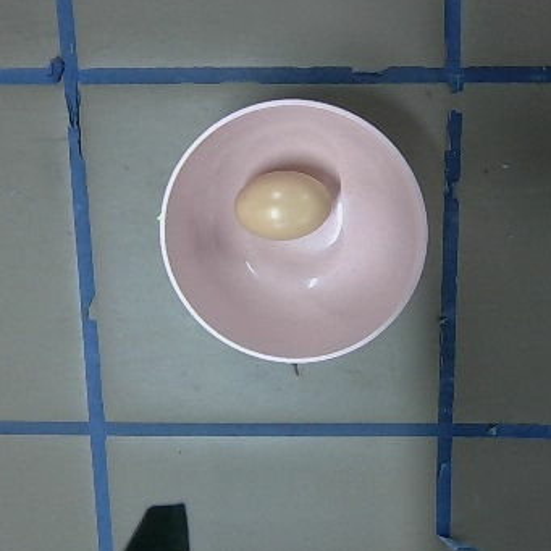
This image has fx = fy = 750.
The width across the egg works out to 5.7 centimetres.
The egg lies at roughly 44.4 centimetres from the camera.
